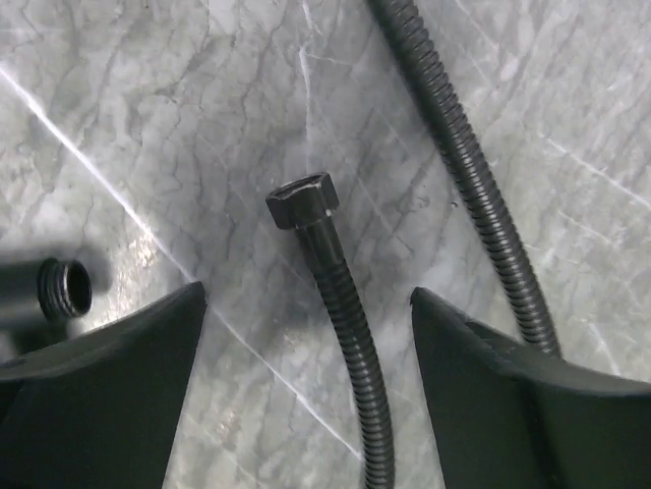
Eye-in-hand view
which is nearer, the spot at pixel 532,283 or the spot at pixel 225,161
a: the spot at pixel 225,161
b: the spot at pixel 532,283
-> a: the spot at pixel 225,161
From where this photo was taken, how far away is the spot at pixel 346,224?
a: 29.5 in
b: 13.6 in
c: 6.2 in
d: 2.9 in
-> c: 6.2 in
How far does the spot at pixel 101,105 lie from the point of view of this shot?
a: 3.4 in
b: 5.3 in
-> b: 5.3 in
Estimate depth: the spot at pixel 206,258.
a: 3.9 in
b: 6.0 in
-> b: 6.0 in
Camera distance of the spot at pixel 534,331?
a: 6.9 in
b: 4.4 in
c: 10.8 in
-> a: 6.9 in
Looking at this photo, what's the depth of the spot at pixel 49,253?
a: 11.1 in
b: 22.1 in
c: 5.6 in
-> c: 5.6 in
